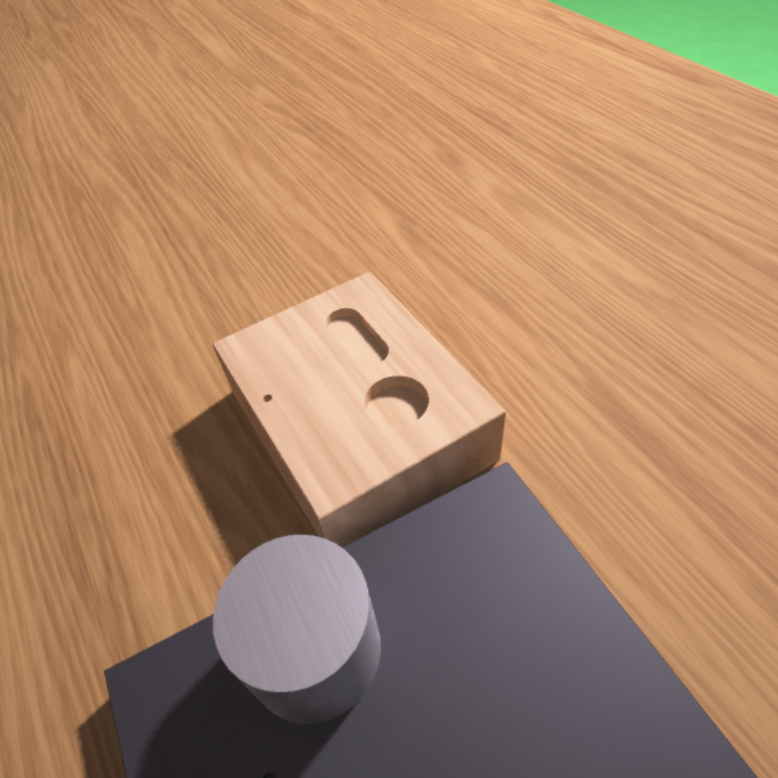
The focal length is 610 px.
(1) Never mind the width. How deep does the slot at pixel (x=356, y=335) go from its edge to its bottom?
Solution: 0.005m
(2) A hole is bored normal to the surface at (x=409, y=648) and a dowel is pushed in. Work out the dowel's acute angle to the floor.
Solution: 90 deg
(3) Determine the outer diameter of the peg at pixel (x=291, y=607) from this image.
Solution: 0.044m
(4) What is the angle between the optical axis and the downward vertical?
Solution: 40 deg
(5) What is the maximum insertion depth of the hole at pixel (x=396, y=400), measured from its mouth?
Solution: 0.007m
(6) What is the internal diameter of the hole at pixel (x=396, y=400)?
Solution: 0.026m
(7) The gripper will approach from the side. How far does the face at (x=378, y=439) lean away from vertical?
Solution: 90 deg
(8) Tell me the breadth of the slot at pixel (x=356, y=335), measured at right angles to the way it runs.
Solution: 0.016m
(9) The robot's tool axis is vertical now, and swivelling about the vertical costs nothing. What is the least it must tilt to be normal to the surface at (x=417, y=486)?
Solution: 90 deg
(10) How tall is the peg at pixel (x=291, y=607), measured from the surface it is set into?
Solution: 0.039m
